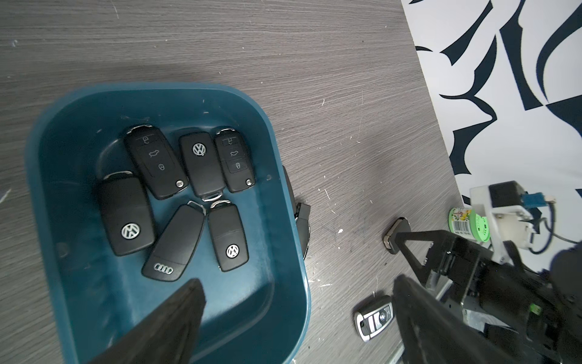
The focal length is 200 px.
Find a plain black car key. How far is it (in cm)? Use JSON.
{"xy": [227, 231], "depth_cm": 21.4}
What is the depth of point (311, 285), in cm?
27.9
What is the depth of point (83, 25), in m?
0.194
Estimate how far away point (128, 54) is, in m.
0.209
